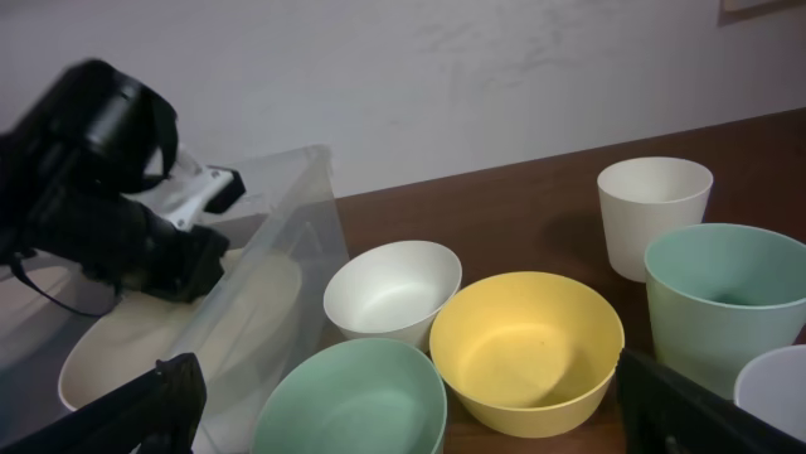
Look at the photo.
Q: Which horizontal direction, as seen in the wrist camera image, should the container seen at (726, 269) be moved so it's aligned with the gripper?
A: left
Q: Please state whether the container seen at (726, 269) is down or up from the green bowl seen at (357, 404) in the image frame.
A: up
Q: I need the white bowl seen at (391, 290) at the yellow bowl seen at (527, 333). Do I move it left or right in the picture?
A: right
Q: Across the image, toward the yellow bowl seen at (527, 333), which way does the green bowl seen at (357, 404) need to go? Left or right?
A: right
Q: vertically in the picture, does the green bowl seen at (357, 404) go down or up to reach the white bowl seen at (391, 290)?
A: up
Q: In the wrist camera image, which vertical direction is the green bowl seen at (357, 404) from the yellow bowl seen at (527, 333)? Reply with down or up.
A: down
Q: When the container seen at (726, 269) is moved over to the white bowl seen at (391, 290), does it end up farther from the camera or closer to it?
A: farther
